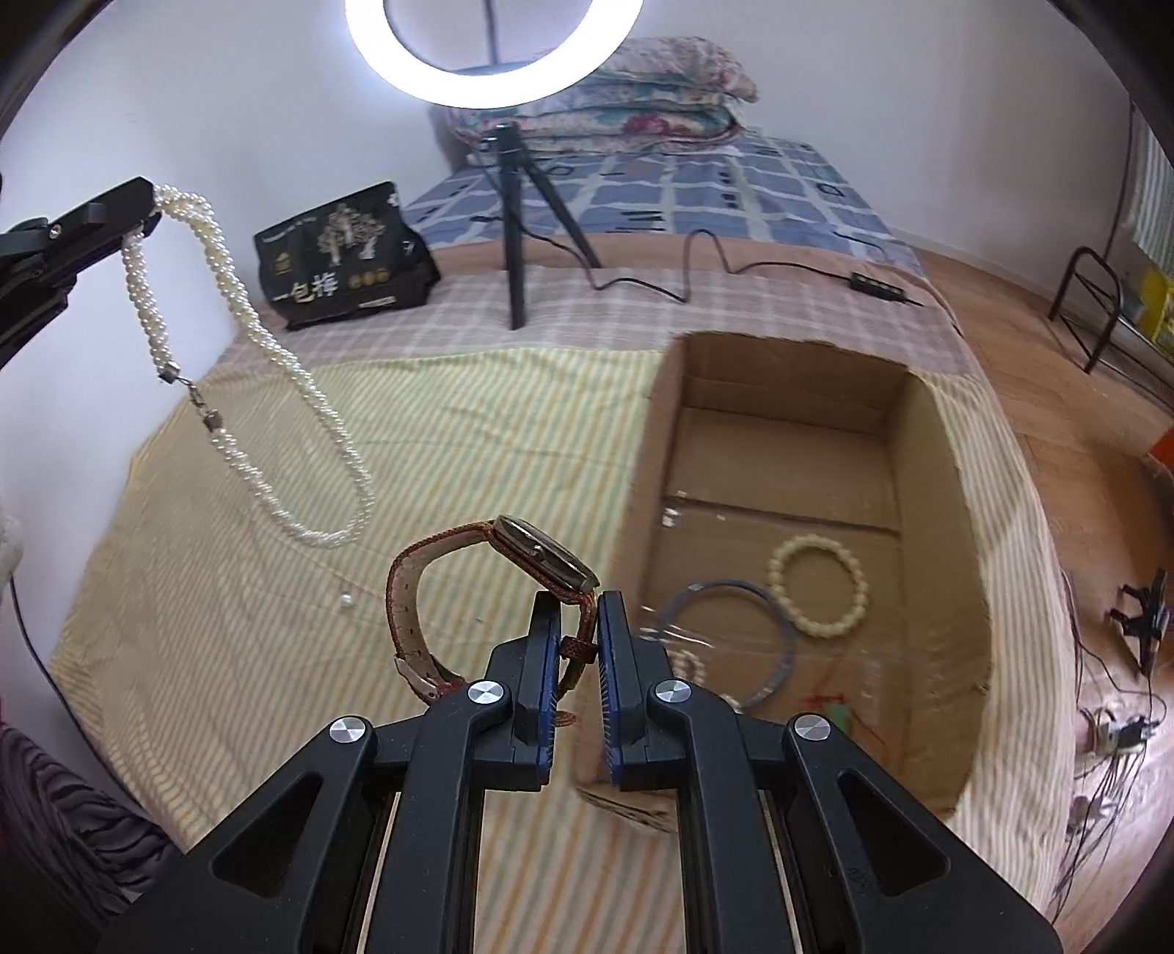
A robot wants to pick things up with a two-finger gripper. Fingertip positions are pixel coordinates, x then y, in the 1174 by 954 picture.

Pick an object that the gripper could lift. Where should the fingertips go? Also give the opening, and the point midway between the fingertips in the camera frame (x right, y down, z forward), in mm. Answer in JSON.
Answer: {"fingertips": [[318, 438], [349, 414]], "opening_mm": 35, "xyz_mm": [-211, -54, 348]}

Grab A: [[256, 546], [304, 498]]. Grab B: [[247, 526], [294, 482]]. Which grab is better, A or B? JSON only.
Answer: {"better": "B", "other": "slips"}

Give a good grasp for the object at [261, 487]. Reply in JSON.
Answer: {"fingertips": [[248, 505], [280, 479]]}

